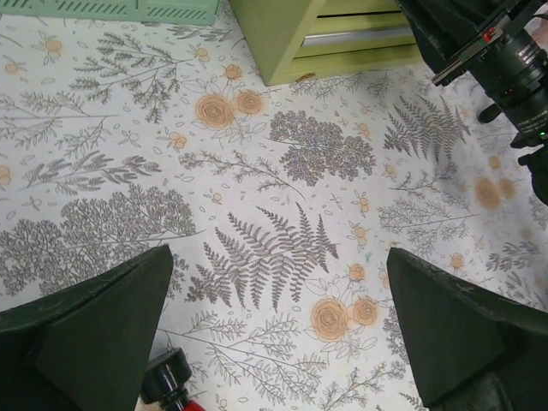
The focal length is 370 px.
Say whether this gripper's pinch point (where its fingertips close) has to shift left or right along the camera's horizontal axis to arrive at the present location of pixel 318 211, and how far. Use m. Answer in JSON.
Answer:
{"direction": "right", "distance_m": 0.045}

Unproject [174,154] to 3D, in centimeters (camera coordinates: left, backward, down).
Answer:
(9.4, -35.2, -4.8)

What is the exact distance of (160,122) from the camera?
0.358 m

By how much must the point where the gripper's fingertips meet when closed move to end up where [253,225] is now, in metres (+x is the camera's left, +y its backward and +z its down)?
(0.022, -0.208, -0.001)

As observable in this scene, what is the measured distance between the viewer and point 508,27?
0.315 meters

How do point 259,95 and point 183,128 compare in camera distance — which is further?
point 259,95

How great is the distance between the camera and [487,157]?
502mm

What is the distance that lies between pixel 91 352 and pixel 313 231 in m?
0.301

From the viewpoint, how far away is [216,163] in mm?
364

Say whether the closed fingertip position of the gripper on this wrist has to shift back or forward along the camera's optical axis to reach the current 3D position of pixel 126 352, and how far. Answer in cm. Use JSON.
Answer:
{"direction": "back", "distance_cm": 4.2}

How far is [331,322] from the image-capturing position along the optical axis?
35.3cm

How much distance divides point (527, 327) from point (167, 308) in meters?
0.285

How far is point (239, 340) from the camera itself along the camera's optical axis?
1.050 feet

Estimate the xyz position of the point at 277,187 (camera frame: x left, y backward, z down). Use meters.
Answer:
(-0.004, -0.378, -0.018)

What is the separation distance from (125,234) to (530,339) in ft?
1.006

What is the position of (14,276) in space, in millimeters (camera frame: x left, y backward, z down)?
(196, -281, 54)

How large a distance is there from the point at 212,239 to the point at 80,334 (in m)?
0.256

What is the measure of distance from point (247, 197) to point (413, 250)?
198mm

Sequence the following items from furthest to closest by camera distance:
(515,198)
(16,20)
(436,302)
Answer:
(515,198), (16,20), (436,302)

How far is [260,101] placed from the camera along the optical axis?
0.404m

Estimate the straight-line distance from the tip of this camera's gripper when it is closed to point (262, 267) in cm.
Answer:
20.2

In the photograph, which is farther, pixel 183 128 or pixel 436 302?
pixel 183 128

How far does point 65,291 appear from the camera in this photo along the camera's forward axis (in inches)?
3.75

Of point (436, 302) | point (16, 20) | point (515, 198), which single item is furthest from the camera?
point (515, 198)

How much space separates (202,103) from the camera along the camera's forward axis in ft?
1.244

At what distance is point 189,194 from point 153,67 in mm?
139
